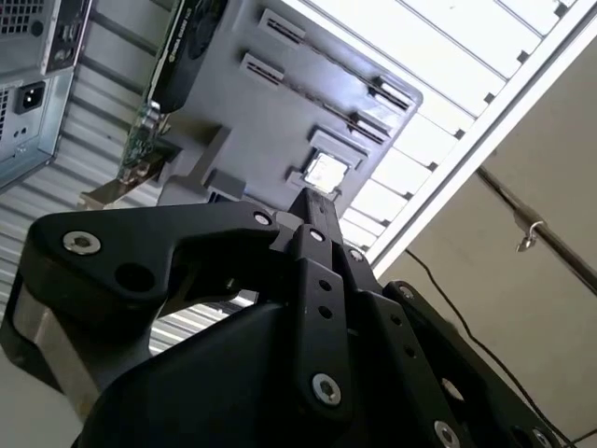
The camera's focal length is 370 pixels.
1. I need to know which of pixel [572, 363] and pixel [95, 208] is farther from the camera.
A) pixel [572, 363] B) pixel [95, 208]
A
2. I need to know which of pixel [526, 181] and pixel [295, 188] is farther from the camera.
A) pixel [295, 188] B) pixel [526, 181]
B
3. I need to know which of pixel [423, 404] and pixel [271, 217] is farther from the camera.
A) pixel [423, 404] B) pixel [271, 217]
B
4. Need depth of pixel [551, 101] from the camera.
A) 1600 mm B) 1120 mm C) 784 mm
B
